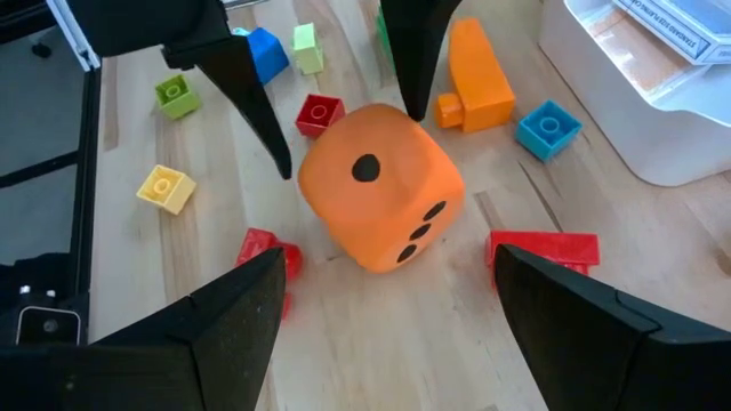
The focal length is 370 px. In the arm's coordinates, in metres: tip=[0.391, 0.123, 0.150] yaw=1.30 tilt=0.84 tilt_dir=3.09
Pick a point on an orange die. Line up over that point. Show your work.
Orange die: pixel (382, 186)
Spot straight below the gripper: (433, 334)
Offset right in the image: about -0.018 m
Offset up in the image: about 0.069 m
Image right, in the arm's axes = (cos(yaw), sin(yaw)) = (cos(1.30), sin(1.30)) = (0.267, 0.964)
Image up, in the arm's axes = (-sin(yaw), cos(yaw)) = (-0.964, 0.267)
Move = offset right * image right + offset up * image up = -0.018 * (0.267, 0.964) + 0.069 * (-0.964, 0.267) = (-0.071, 0.001) m
Target = tip + move = (0.391, 0.123) + (-0.071, 0.001) = (0.320, 0.124) m
Length of the move = sqrt((-0.071)^2 + 0.001^2) = 0.071 m
Lined up before moving (within 0.02 m)? 0.071 >= 0.02, so no
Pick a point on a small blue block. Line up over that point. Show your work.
Small blue block: pixel (549, 127)
Spot straight below the gripper: (433, 334)
Offset right in the image: about 0.099 m
Offset up in the image: about 0.145 m
Image right, in the arm's axes = (cos(yaw), sin(yaw)) = (cos(1.30), sin(1.30)) = (0.267, 0.964)
Image up, in the arm's axes = (-sin(yaw), cos(yaw)) = (-0.964, 0.267)
Move = offset right * image right + offset up * image up = 0.099 * (0.267, 0.964) + 0.145 * (-0.964, 0.267) = (-0.113, 0.134) m
Target = tip + move = (0.391, 0.123) + (-0.113, 0.134) = (0.278, 0.257) m
Length of the move = sqrt((-0.113)^2 + 0.134^2) = 0.175 m
Lined up before moving (within 0.02 m)? 0.175 >= 0.02, so no
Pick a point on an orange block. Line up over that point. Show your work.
Orange block: pixel (481, 112)
Spot straight below the gripper: (433, 334)
Offset right in the image: about 0.050 m
Offset up in the image: about 0.158 m
Image right, in the arm's axes = (cos(yaw), sin(yaw)) = (cos(1.30), sin(1.30)) = (0.267, 0.964)
Image up, in the arm's axes = (-sin(yaw), cos(yaw)) = (-0.964, 0.267)
Move = offset right * image right + offset up * image up = 0.050 * (0.267, 0.964) + 0.158 * (-0.964, 0.267) = (-0.139, 0.090) m
Target = tip + move = (0.391, 0.123) + (-0.139, 0.090) = (0.252, 0.213) m
Length of the move = sqrt((-0.139)^2 + 0.090^2) = 0.166 m
Lined up before moving (within 0.02 m)? 0.166 >= 0.02, so no
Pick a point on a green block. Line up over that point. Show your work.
Green block: pixel (178, 102)
Spot straight below the gripper: (433, 334)
Offset right in the image: about -0.221 m
Offset up in the image: about 0.209 m
Image right, in the arm's axes = (cos(yaw), sin(yaw)) = (cos(1.30), sin(1.30)) = (0.267, 0.964)
Image up, in the arm's axes = (-sin(yaw), cos(yaw)) = (-0.964, 0.267)
Move = offset right * image right + offset up * image up = -0.221 * (0.267, 0.964) + 0.209 * (-0.964, 0.267) = (-0.260, -0.157) m
Target = tip + move = (0.391, 0.123) + (-0.260, -0.157) = (0.131, -0.034) m
Length of the move = sqrt((-0.260)^2 + (-0.157)^2) = 0.304 m
Lined up before moving (within 0.02 m)? 0.304 >= 0.02, so no
